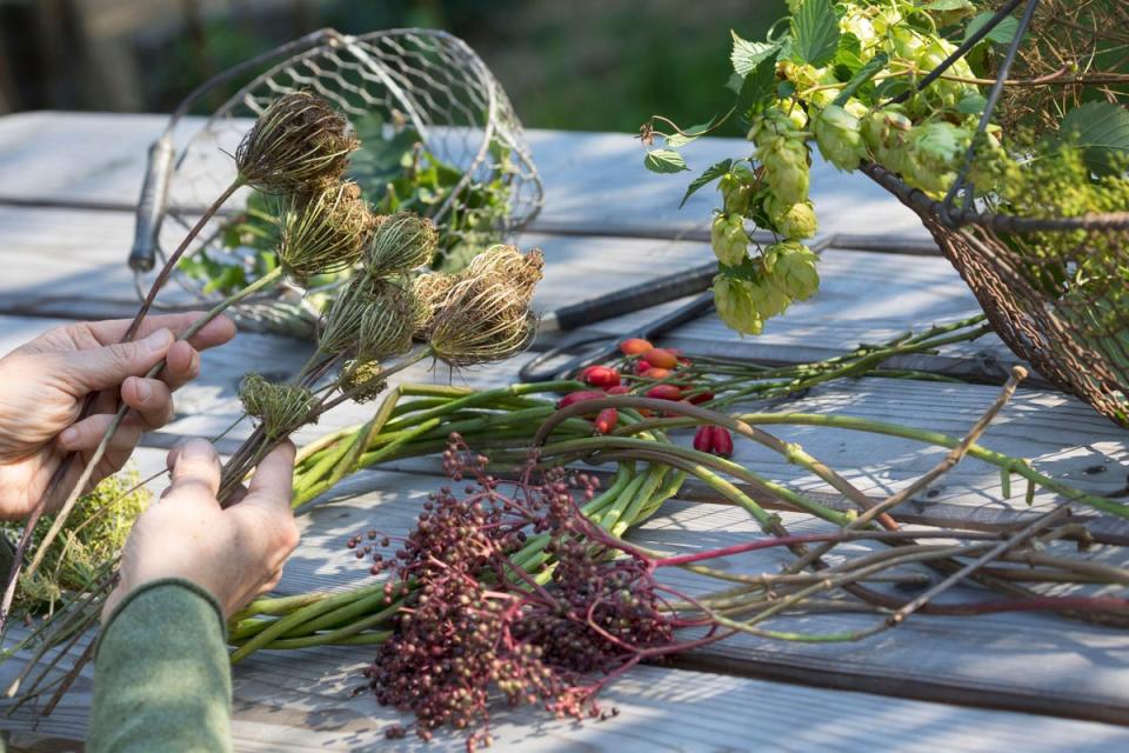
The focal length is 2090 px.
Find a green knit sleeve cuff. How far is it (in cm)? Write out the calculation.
Pixel: (167, 592)
Edge pixels: (109, 613), (213, 595)
Span in pixels = sqrt((213 - 109)^2 + (613 - 595)^2) = 106 px
True span ≈ 6.1 cm
Distance = focal length * true span / span in pixels = 2090 * 6.1 / 106 = 120.3 cm
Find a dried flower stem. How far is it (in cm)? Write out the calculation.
Pixel: (126, 410)
Edge pixels: (27, 572), (276, 268)
Span in pixels = sqrt((276 - 27)^2 + (572 - 268)^2) = 393 px
True span ≈ 25.2 cm
Distance = focal length * true span / span in pixels = 2090 * 25.2 / 393 = 134.0 cm
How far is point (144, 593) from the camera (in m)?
1.207
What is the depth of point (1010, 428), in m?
1.468
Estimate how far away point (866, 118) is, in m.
1.287
